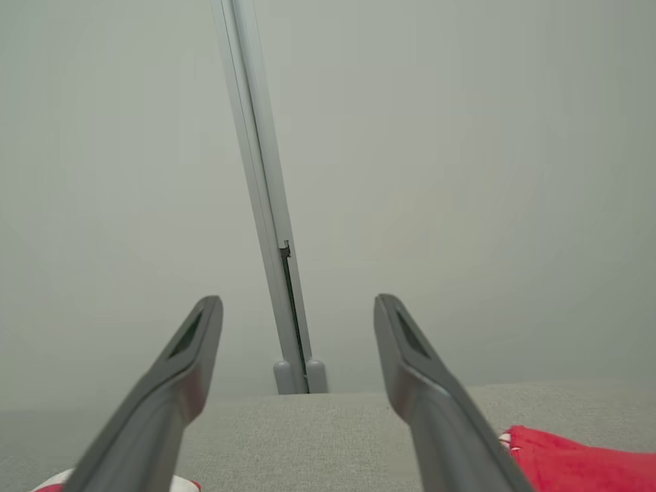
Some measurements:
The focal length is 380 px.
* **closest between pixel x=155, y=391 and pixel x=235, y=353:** pixel x=155, y=391
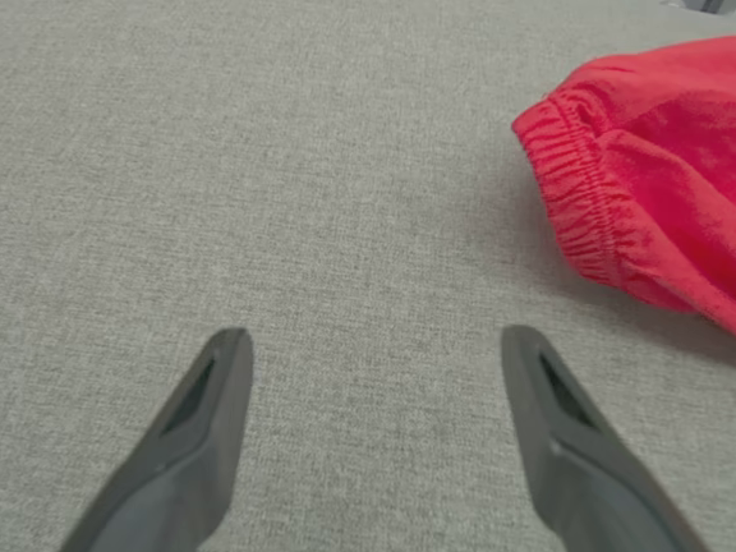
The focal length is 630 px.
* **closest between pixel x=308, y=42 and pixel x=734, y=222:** pixel x=734, y=222
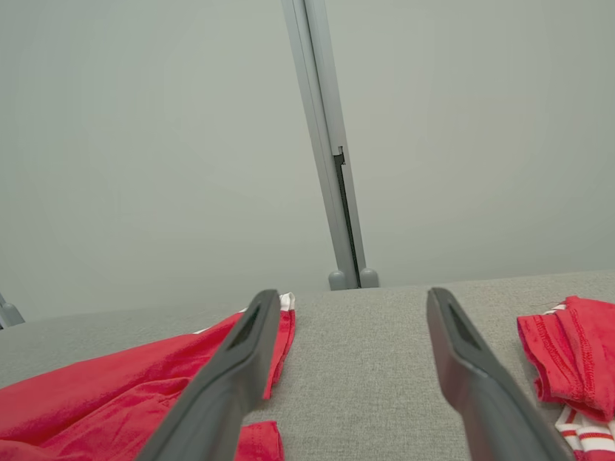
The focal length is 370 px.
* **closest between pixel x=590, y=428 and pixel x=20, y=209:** pixel x=590, y=428
